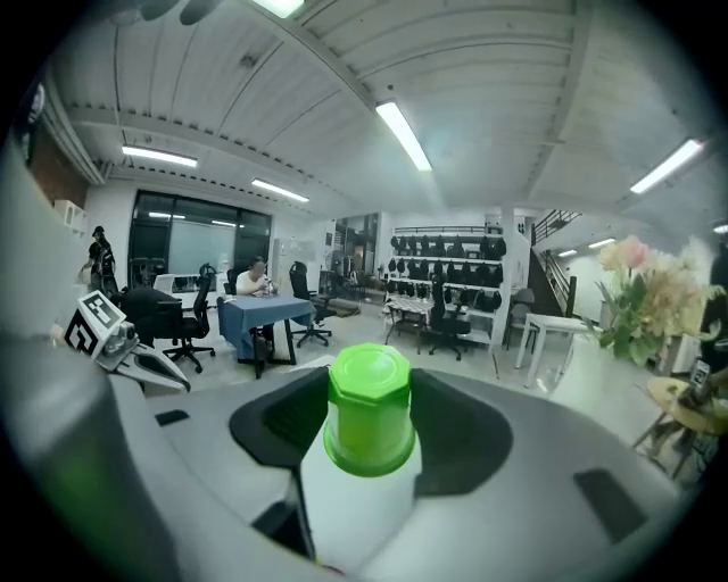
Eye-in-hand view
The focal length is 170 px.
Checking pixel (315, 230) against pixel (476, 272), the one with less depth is pixel (476, 272).
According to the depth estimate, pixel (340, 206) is 4.47 m from the camera.
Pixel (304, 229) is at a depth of 5.15 m.
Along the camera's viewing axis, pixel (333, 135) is 1.86 m out.
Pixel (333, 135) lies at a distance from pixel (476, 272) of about 2.94 m.
